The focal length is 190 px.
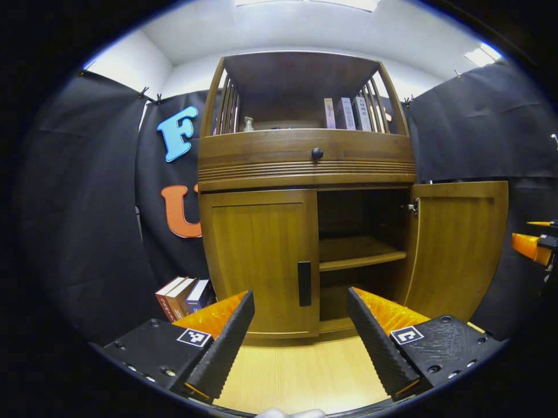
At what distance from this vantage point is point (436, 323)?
54mm

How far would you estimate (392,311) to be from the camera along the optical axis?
8.9 centimetres

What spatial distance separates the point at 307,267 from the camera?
413 mm

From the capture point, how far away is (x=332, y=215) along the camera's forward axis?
0.744 meters

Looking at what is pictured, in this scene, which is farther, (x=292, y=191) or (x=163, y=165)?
(x=163, y=165)

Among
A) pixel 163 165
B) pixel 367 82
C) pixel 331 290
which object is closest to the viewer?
pixel 367 82

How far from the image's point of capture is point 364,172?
15.61 inches

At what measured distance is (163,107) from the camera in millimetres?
805

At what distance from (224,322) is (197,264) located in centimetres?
91.6

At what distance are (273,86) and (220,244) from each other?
719 millimetres

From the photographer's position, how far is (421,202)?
359 mm

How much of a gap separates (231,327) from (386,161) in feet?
1.559

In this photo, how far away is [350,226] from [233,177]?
21.97 inches

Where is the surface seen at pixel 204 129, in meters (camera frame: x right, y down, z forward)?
(-0.197, -0.227, 0.410)

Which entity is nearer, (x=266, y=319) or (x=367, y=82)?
(x=266, y=319)

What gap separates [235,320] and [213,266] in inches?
13.90

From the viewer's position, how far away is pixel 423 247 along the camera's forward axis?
0.351 meters

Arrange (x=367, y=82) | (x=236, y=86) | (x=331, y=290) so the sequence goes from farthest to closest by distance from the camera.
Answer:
(x=331, y=290) → (x=236, y=86) → (x=367, y=82)

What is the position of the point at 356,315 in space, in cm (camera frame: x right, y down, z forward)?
(5.6, 9.3, 11.1)

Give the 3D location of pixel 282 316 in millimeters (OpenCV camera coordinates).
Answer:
(-1, 347, 448)

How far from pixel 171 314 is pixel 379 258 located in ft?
2.205

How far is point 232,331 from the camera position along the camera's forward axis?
0.091 metres

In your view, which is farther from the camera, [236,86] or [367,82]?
[236,86]
